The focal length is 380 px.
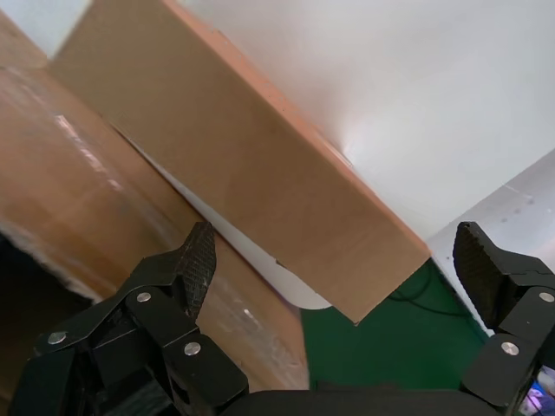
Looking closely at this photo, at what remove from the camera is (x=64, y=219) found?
9.92 inches

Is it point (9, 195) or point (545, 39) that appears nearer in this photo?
point (9, 195)

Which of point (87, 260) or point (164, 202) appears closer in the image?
point (87, 260)

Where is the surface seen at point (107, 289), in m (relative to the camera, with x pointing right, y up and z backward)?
(-0.106, -0.052, -0.243)

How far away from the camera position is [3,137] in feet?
0.844

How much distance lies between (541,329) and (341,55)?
34.7 cm

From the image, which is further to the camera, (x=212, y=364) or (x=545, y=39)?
(x=545, y=39)

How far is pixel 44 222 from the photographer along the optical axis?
0.776 feet

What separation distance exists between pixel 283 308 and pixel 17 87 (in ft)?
1.099

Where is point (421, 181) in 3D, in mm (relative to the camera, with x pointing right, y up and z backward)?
(174, 32, -442)

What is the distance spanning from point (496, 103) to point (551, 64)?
7.0 centimetres

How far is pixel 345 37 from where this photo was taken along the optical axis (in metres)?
0.373

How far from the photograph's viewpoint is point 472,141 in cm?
42.6

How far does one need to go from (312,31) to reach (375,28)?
2.52 inches

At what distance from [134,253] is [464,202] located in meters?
0.380

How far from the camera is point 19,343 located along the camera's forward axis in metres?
0.464

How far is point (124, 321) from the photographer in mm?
108

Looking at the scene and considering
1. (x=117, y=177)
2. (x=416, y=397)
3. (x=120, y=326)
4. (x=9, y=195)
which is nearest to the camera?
(x=416, y=397)

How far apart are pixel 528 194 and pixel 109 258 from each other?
89.1 cm

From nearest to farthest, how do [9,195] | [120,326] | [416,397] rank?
[416,397]
[120,326]
[9,195]

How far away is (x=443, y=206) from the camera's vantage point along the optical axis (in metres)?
0.457

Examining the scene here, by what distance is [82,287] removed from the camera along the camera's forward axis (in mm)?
228

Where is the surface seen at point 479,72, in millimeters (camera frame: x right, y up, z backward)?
(220, 148, -395)
